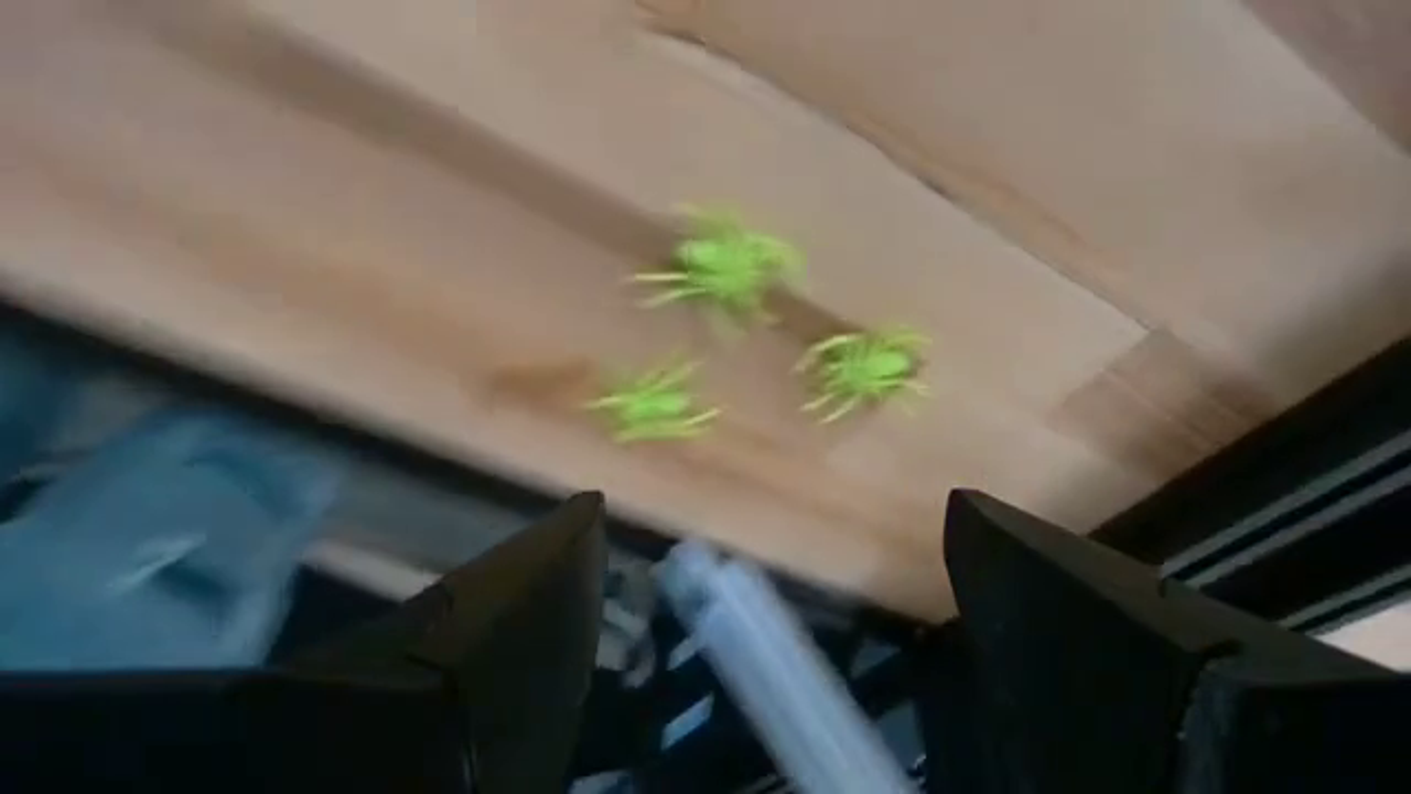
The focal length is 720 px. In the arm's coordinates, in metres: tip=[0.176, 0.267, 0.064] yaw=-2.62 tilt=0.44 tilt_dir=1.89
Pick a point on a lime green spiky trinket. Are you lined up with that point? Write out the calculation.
Lime green spiky trinket: at (733, 261)
Spot straight below the gripper: (798, 265)
Gap right in the image ≈ -0.014 m
Gap up in the image ≈ 0.000 m
Image right, in the arm's axes = (cos(yaw), sin(yaw)) = (cos(-2.62), sin(-2.62)) = (-0.867, -0.498)
Image up, in the arm's axes = (-sin(yaw), cos(yaw)) = (0.498, -0.867)
Move = gap right × image right + gap up × image up = -0.014 × (-0.867, -0.498) + 0.000 × (0.498, -0.867) = (0.012, 0.007) m
New position = tip + move = (0.176, 0.267) + (0.012, 0.007) = (0.188, 0.274) m
Length of the move = √(0.012² + 0.007²) = 0.014 m
Lined up (within 0.02 m)? 0.014 < 0.02, so yes
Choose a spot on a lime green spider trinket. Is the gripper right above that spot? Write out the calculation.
Lime green spider trinket: at (860, 365)
Spot straight below the gripper: (798, 265)
Gap right in the image ≈ 0.017 m
Gap up in the image ≈ -0.028 m
Image right, in the arm's axes = (cos(yaw), sin(yaw)) = (cos(-2.62), sin(-2.62)) = (-0.867, -0.498)
Image up, in the arm's axes = (-sin(yaw), cos(yaw)) = (0.498, -0.867)
Move = gap right × image right + gap up × image up = 0.017 × (-0.867, -0.498) + (-0.028) × (0.498, -0.867) = (-0.029, 0.016) m
New position = tip + move = (0.176, 0.267) + (-0.029, 0.016) = (0.147, 0.283) m
Length of the move = √((-0.029)² + 0.016²) = 0.033 m
Lined up (within 0.02 m)? 0.033 ≥ 0.02, so no
